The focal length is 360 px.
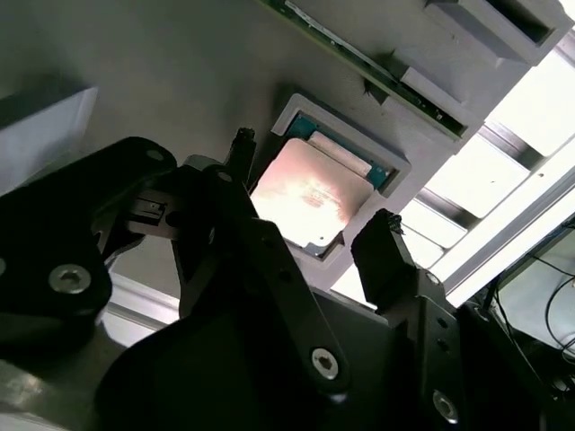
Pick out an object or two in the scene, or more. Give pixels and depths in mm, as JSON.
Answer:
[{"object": "cpu", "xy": [310, 192], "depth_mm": 148}]

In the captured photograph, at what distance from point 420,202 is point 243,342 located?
13.3cm

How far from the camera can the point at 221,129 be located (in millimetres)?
150

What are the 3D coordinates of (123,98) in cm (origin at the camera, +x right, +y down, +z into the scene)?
(-6.6, -4.7, 14.3)

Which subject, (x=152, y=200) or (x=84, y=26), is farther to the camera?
(x=84, y=26)

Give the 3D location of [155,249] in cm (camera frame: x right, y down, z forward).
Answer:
(-6.7, 1.8, 18.4)

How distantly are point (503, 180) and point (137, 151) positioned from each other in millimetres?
161

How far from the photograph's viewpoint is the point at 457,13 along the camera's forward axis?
114 mm

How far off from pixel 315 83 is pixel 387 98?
0.108 feet

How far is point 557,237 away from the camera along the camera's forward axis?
103.6cm

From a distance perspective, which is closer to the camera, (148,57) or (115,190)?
(115,190)

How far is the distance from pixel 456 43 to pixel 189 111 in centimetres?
10.6

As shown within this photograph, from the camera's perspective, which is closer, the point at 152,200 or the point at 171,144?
the point at 152,200

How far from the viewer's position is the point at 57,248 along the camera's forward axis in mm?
64

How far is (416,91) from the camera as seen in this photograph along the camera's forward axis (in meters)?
0.12

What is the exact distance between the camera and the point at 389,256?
127mm

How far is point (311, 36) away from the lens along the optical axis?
0.372 ft

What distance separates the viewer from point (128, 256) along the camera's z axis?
0.613 feet
